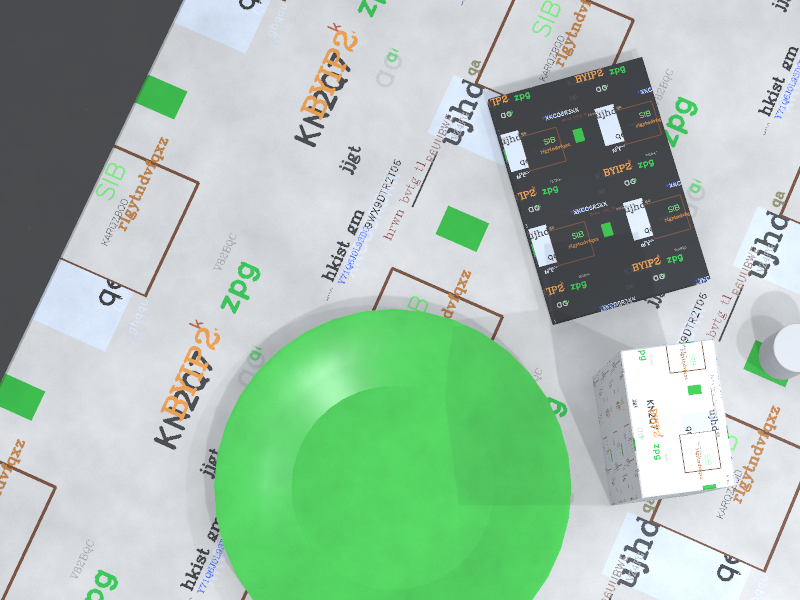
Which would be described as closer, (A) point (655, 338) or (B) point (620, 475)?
(B) point (620, 475)

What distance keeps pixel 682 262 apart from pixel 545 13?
0.215 meters

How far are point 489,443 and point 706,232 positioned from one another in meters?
0.224

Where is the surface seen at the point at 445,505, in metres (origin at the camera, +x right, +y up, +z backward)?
(0.033, -0.148, -1.315)

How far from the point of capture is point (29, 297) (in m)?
2.244

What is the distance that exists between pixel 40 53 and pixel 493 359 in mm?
1157

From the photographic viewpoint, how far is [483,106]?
4.464ft

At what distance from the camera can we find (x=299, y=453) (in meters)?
1.321

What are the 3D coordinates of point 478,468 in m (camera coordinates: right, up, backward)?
(0.057, -0.122, -1.319)

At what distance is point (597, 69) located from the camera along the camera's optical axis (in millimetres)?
1349

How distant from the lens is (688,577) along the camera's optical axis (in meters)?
1.312

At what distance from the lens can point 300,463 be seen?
4.330 feet

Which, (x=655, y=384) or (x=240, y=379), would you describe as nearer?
(x=655, y=384)

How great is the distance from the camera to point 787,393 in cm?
133.0

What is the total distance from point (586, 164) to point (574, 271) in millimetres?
80

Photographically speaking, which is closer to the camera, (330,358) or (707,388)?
(707,388)

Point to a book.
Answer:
[598, 190]

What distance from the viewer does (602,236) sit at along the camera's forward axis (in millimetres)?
1332
